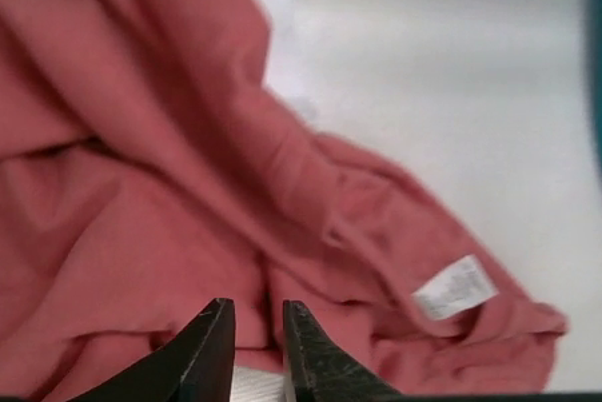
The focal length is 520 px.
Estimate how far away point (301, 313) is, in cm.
12.9
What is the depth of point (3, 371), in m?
0.197
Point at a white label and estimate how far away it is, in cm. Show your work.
Position in the image: (461, 287)
Edge pixels: (425, 311), (484, 272)
Apparent span = √((484 - 425)² + (311 - 272)²) = 71 px
Actual span ≈ 3.3 cm
Distance = focal length × actual span / apparent span = 520 × 3.3 / 71 = 24.2 cm
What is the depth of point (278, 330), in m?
0.238
